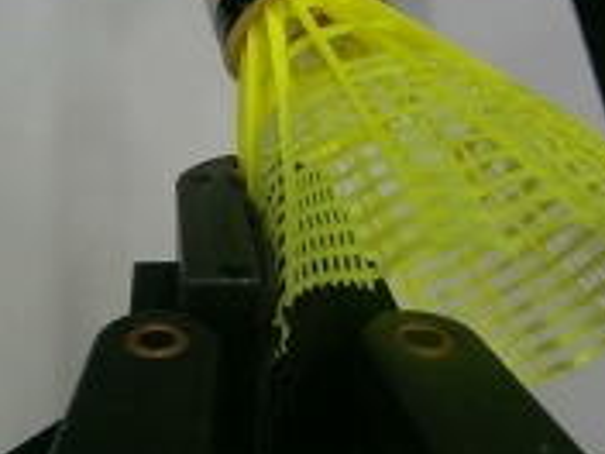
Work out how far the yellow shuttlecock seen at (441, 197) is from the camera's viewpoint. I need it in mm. 86 millimeters.
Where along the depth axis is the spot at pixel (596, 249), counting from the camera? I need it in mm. 89 millimeters.
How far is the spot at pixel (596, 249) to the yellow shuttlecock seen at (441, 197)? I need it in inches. 0.7 inches.
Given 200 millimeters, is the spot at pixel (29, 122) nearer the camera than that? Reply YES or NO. NO.
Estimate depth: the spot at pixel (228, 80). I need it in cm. 30.6 centimeters.
